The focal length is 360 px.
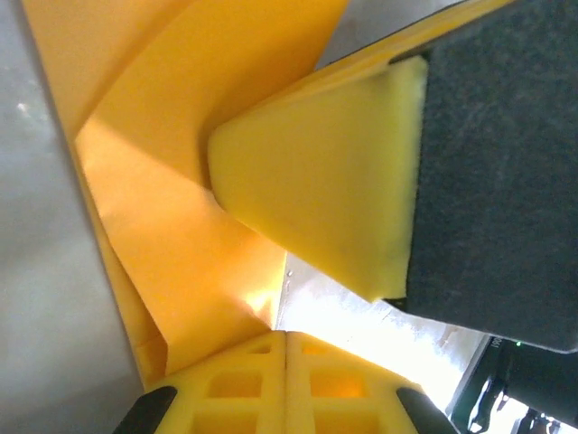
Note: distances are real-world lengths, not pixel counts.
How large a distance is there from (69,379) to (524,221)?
75 millimetres

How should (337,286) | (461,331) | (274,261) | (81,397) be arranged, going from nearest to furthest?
1. (81,397)
2. (274,261)
3. (337,286)
4. (461,331)

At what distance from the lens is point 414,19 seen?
0.388 feet

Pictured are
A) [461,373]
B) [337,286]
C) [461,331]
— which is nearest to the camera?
[337,286]

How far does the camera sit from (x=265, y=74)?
7.4cm

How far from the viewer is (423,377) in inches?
7.75

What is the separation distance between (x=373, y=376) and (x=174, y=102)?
63 mm

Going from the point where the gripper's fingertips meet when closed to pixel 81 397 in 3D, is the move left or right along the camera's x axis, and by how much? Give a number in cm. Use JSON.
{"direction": "left", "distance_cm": 3.6}

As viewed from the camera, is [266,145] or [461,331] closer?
[266,145]

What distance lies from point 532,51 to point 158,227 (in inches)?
2.35

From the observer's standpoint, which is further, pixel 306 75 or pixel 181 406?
pixel 306 75

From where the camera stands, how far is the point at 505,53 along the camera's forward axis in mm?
39

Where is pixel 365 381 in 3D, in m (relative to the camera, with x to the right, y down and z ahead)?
(0.016, 0.031, 0.067)

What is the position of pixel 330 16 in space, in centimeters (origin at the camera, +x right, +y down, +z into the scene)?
(1.1, -4.7, 8.1)

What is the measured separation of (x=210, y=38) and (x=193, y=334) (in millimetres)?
57

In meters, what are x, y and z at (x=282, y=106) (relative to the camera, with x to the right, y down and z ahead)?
(0.000, -0.017, 0.052)

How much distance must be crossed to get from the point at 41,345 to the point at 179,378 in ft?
0.080

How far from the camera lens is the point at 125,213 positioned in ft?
0.196

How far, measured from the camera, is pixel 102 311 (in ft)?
0.202

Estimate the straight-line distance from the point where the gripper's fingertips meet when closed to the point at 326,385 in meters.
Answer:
0.022

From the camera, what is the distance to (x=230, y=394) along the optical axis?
0.240 feet

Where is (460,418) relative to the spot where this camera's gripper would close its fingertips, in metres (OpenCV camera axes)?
(0.135, 0.117, 0.175)

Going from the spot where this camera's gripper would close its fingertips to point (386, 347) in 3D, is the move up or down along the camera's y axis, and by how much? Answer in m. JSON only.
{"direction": "down", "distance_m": 0.021}

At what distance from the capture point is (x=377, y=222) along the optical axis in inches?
1.88

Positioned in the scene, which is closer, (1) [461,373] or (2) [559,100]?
(2) [559,100]

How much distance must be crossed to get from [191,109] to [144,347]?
0.046 meters

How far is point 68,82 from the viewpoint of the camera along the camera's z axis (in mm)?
51
